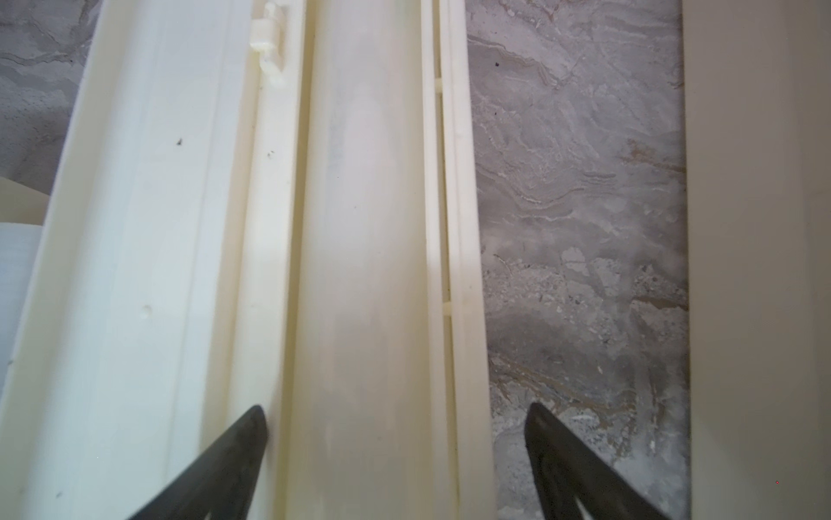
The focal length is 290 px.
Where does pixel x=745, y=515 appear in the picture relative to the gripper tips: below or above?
below
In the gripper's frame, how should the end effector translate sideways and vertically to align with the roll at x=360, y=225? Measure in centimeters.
left 1.6 cm, then up 4.7 cm
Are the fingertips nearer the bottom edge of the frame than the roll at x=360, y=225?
yes
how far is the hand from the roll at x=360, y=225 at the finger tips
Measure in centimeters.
6.7 cm
